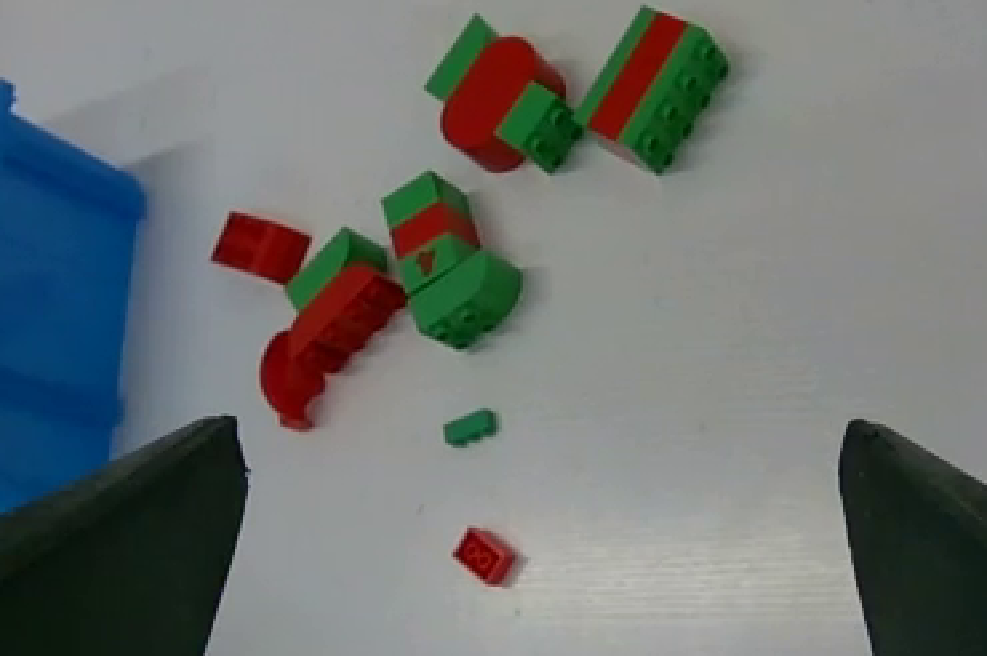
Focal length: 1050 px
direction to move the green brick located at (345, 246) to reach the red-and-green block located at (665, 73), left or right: right
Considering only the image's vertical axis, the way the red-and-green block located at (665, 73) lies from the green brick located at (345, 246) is up.
